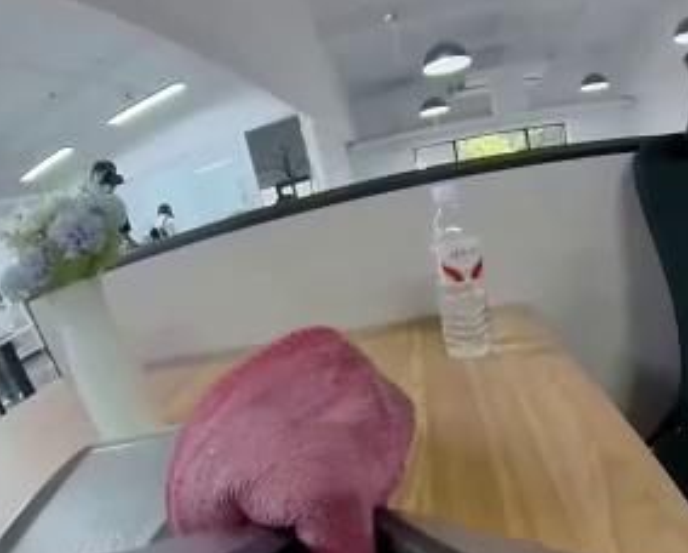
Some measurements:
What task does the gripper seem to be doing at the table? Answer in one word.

Wiping

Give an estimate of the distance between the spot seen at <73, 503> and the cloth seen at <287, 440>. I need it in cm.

27.0

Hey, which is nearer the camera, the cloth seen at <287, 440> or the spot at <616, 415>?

cloth seen at <287, 440>

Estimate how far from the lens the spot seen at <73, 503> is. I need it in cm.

21.9

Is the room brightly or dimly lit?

Brightly lit

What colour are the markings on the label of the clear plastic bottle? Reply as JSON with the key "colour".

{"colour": "red"}

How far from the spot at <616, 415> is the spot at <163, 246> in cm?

78.4

